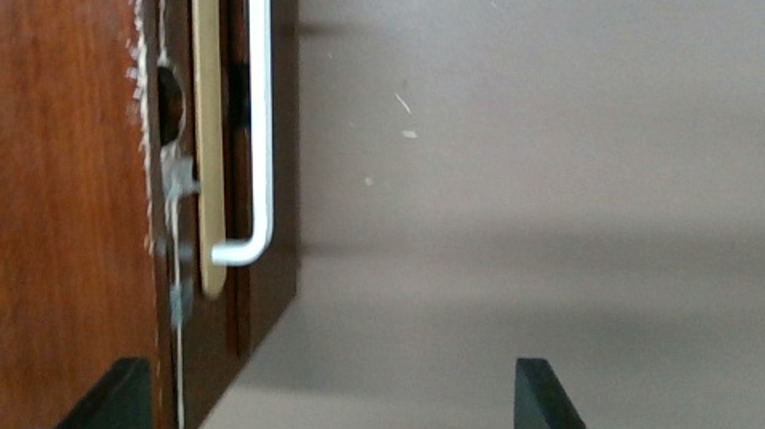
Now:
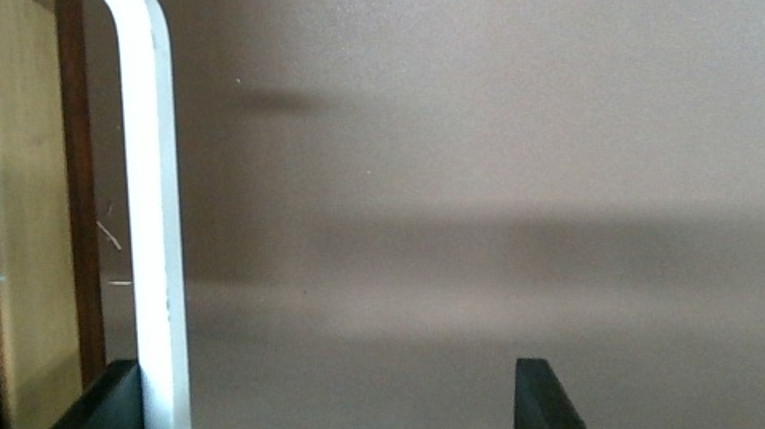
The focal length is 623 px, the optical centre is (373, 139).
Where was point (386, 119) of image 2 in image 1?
[591, 26]
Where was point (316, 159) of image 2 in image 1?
[544, 52]
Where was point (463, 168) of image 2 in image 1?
[640, 58]
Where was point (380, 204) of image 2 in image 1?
[584, 80]
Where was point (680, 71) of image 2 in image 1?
out of view
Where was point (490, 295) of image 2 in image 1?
[653, 140]
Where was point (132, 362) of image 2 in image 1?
on the gripper
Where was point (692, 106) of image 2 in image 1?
out of view
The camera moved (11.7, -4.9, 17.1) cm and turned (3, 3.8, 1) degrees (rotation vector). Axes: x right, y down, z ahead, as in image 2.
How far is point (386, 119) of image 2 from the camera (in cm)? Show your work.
In image 1: (591, 26)
Lens distortion: small
Without the rotation = (591, 26) rotated by (-3, -3.8, -1) degrees = (542, 58)
Shift in x = 542 - 386 = 156 px
Pixels from centre = 542 - 373 = 169 px
Depth = (focal length × move right - pixels from centre × move ahead) / shift = (623 × 11.7 - 169 × 17.1) / 156 = (7289.1 - 2889.9) / 156 = 4399.2 / 156 = 28.2 cm
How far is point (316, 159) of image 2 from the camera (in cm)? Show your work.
In image 1: (544, 52)
Lens distortion: small
Without the rotation = (544, 52) rotated by (-3, -3.8, -1) degrees = (498, 84)
Shift in x = 498 - 316 = 182 px
Pixels from centre = 498 - 373 = 125 px
Depth = (focal length × move right - pixels from centre × move ahead) / shift = (623 × 11.7 - 125 × 17.1) / 182 = (7289.1 - 2137.5) / 182 = 5151.6 / 182 = 28.3 cm
